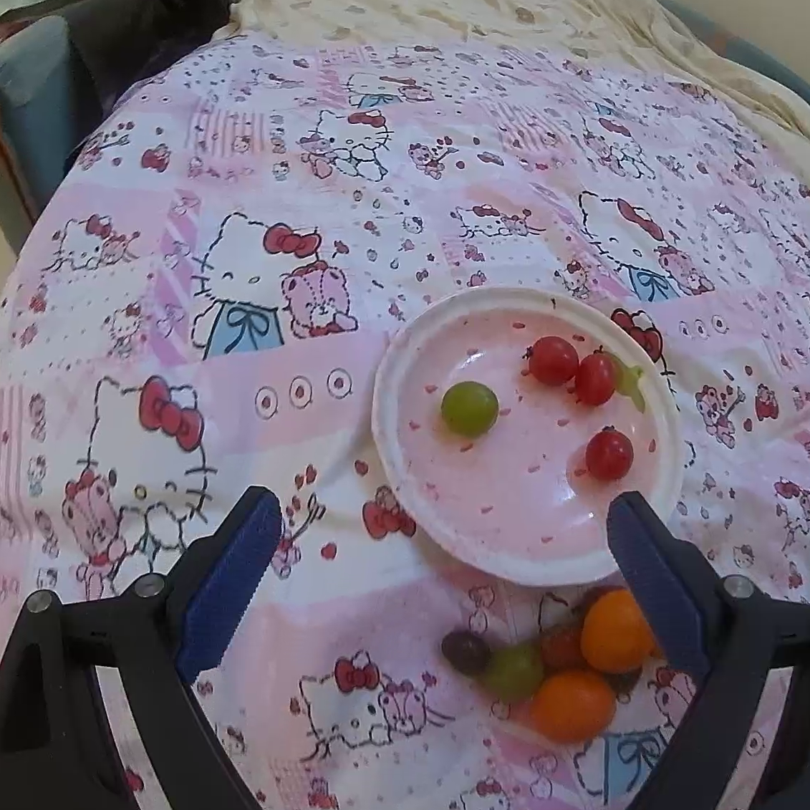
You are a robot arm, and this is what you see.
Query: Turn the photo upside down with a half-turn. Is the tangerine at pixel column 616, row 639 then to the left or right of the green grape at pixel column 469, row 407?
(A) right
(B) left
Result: B
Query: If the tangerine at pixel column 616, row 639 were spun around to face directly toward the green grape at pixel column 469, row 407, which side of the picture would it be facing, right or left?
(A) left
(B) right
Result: A
